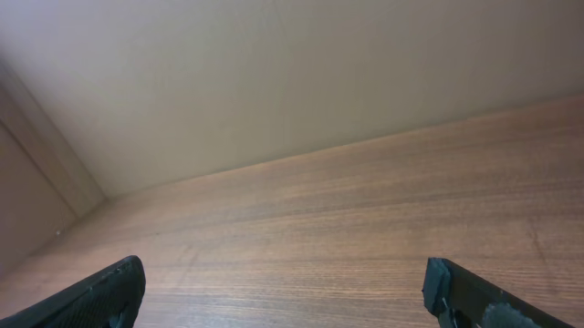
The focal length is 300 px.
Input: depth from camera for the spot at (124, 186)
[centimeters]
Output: about 97.6 centimeters
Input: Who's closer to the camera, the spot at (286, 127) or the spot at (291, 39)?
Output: the spot at (291, 39)
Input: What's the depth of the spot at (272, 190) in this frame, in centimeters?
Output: about 58.3 centimeters
